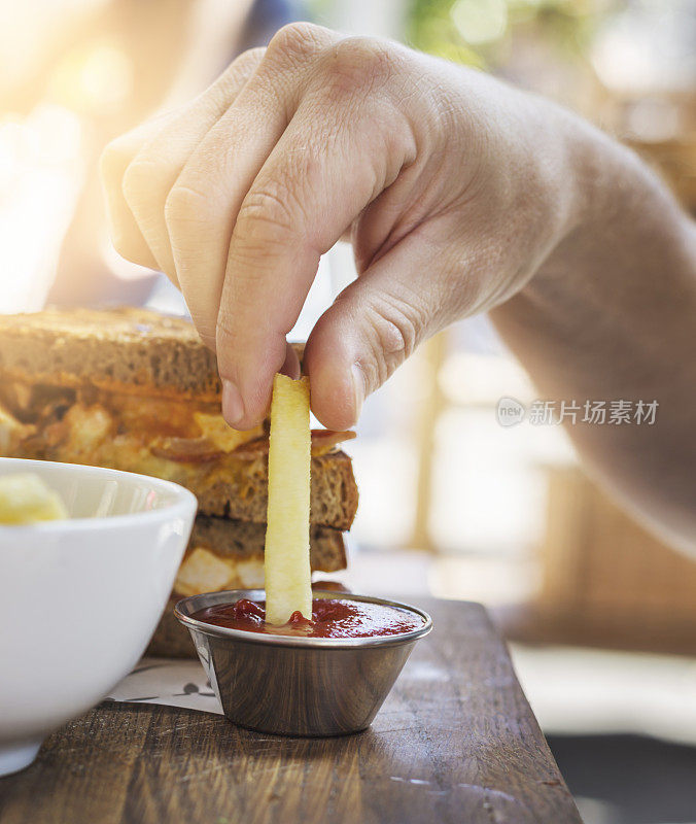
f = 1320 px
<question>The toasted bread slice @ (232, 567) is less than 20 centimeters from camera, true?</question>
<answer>No</answer>
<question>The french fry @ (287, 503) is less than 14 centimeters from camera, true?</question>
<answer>No</answer>
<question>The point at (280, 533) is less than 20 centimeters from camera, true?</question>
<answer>No</answer>
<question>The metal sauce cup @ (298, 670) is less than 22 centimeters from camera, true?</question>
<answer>No</answer>
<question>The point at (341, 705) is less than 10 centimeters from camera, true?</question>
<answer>No</answer>
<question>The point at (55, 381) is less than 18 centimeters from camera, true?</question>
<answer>No</answer>
